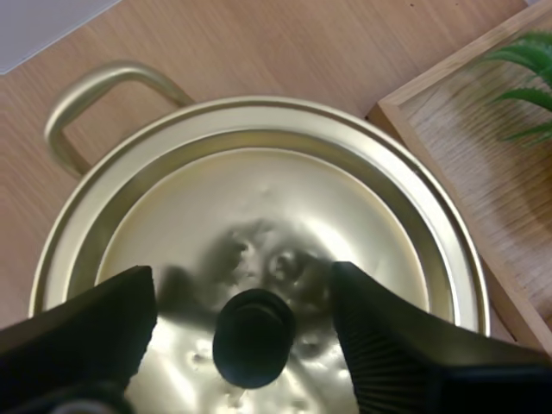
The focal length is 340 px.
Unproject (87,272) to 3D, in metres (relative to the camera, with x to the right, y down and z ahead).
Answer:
(-0.076, 0.026, 0.130)

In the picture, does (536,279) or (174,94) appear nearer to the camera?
(174,94)

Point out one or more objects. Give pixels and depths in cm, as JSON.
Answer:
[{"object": "black knob", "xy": [252, 337], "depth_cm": 10.5}, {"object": "lid", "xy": [260, 198], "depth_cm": 13.4}]

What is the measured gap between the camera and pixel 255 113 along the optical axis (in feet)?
0.421

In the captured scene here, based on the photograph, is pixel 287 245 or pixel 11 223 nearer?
pixel 287 245

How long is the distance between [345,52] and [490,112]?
0.306 feet

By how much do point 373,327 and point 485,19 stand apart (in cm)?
21.7

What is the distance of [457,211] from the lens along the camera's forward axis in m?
0.126

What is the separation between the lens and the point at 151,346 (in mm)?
130

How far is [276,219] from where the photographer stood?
0.132m

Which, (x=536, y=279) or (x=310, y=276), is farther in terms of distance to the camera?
(x=536, y=279)

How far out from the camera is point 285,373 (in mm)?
121

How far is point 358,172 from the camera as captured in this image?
0.130 meters

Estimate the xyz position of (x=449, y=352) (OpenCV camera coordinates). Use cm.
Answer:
(3.2, 2.8, 6.3)

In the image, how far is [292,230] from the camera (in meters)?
0.131

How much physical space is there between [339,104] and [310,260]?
0.114 metres

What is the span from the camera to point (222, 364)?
10.4 cm

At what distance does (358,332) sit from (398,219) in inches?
1.99
